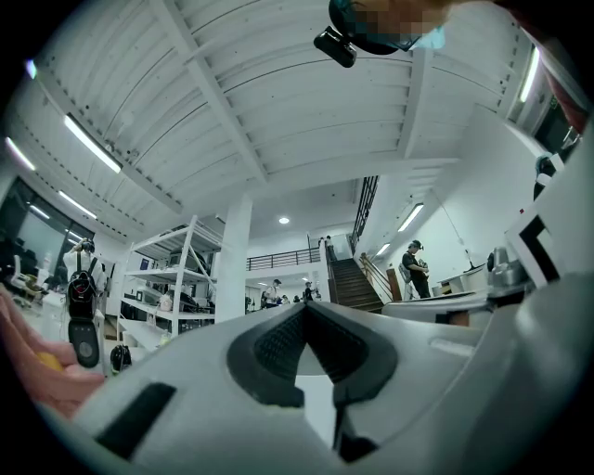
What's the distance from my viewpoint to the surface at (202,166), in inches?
69.3 in

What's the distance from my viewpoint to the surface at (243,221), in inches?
74.7 in

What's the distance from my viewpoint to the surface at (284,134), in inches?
60.5 in

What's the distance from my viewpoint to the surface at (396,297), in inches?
101.7 in

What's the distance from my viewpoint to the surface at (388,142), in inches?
63.4 in

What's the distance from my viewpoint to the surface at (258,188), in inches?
79.4 in

